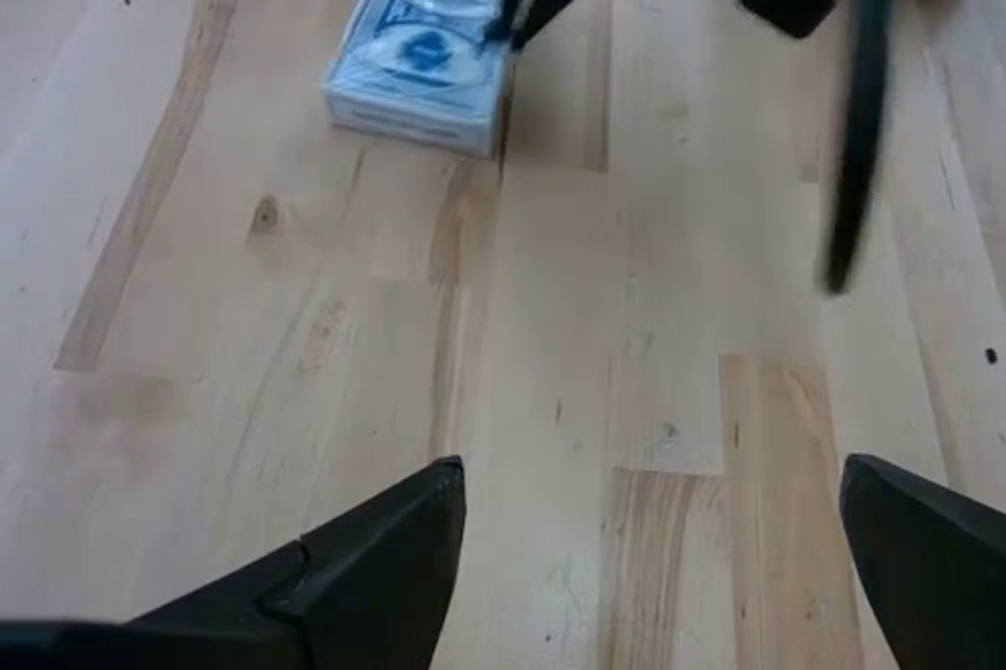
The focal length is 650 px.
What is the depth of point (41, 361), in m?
0.203
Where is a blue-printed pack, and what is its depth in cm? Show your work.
Pixel: (417, 71)
Endpoints: (341, 54), (502, 89)
Size in pixels = √((502 − 341)² + (89 − 54)²) = 165 px
Actual size ≈ 6.5 cm
Distance = focal length × actual size / size in pixels = 650 × 6.5 / 165 = 25.6 cm
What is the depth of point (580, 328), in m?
0.242
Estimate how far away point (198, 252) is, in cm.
22.7
